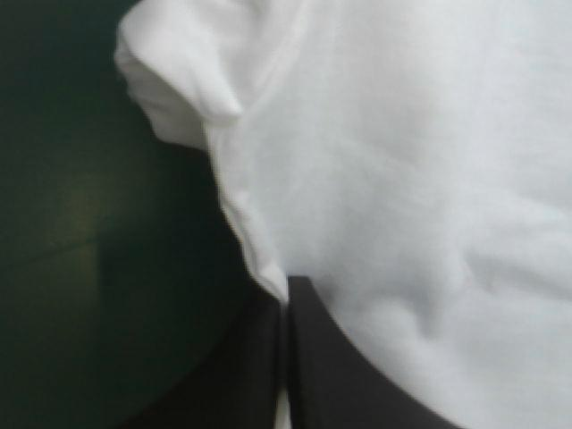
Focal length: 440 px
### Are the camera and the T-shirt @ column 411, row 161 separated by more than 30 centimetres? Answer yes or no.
No.

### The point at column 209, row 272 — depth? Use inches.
5.0 inches.

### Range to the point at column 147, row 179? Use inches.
4.8 inches.

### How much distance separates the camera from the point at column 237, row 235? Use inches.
4.8 inches.

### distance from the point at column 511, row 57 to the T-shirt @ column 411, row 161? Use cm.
4.3 centimetres.

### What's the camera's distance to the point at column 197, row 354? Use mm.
132 millimetres.

